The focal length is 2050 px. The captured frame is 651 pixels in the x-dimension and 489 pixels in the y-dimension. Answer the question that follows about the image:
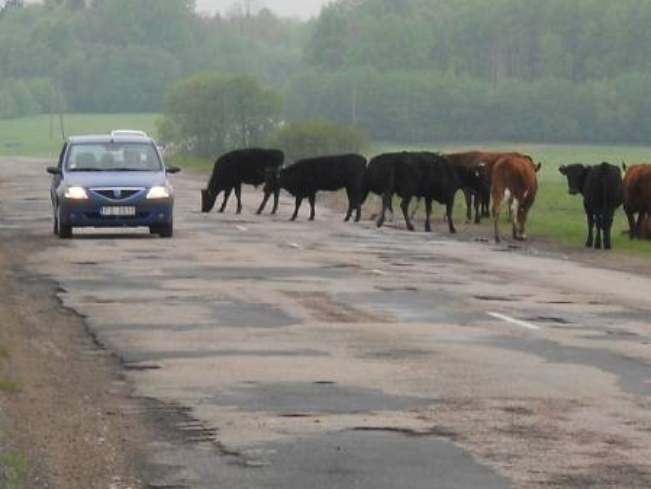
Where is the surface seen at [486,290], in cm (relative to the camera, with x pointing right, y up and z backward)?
(205, -59, -2614)

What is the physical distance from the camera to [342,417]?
14415mm

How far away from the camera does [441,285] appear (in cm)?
2683

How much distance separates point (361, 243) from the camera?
36370 millimetres

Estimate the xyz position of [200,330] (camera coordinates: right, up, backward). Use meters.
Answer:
(-1.24, -0.85, -20.46)

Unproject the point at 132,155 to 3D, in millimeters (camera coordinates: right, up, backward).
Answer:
(-3489, 1600, -37201)

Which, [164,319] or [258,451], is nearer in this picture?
[258,451]

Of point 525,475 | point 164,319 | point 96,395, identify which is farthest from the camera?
point 164,319

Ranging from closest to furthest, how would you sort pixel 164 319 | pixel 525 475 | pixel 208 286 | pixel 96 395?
pixel 525 475 < pixel 96 395 < pixel 164 319 < pixel 208 286

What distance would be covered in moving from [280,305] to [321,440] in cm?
992

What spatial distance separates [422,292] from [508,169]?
14359mm

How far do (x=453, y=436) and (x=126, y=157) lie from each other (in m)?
24.1

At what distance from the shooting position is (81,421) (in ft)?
46.8

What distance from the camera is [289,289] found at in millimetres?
25493

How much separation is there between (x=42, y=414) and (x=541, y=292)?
12573 millimetres

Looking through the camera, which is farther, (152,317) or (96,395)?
(152,317)

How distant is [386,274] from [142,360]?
1091 centimetres

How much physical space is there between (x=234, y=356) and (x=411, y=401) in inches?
126

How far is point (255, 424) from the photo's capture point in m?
14.1

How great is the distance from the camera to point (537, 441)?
44.0ft

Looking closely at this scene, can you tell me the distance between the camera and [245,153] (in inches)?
1857

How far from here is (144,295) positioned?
2437 cm
